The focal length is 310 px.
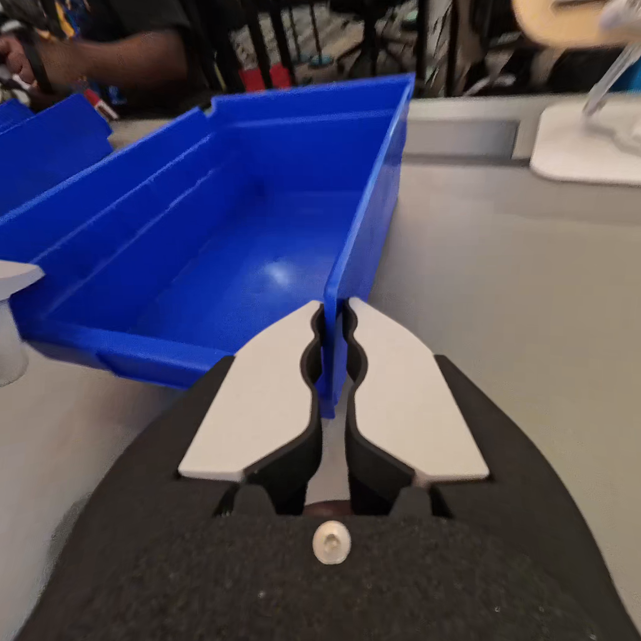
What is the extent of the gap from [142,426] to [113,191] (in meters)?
0.180

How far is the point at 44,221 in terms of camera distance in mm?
213

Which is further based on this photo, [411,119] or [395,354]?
[411,119]

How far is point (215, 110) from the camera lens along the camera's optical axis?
329 millimetres

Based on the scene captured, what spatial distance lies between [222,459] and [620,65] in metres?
0.412

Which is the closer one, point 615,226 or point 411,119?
point 615,226

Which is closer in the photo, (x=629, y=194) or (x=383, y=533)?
(x=383, y=533)

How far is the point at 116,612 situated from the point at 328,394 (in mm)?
106

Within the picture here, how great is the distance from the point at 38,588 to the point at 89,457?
73 mm

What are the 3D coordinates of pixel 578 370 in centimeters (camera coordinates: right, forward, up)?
(16.7, 19.0, -3.3)

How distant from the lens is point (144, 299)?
10.97 inches

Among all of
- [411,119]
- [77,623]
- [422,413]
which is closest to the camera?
[77,623]

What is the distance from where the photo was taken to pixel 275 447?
67mm

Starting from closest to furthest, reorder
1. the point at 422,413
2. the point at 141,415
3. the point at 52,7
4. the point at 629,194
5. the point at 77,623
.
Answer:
the point at 77,623, the point at 422,413, the point at 141,415, the point at 629,194, the point at 52,7

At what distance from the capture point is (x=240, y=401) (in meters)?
0.080

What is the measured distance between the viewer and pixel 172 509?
0.057m

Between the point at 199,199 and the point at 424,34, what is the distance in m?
2.412

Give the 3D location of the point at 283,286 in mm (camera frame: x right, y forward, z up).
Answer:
(-30, 269, 28)

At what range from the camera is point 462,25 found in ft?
5.285

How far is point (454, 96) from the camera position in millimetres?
2007

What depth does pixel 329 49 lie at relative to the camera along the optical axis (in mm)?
3089

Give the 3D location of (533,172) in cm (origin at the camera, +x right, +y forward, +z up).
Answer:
(22.5, 31.9, 15.4)

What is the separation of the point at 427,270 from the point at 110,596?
0.269 meters
